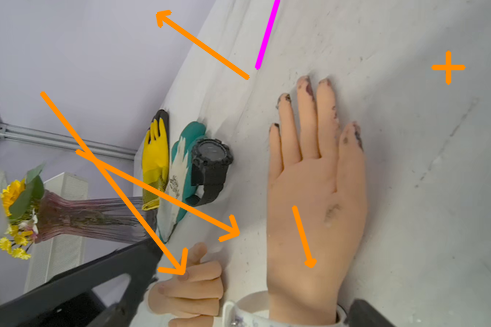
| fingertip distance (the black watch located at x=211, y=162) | 220 mm |
